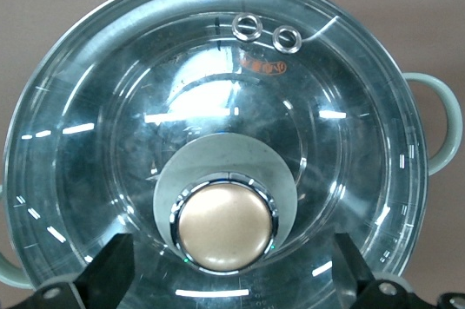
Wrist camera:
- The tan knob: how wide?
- 3.8 centimeters
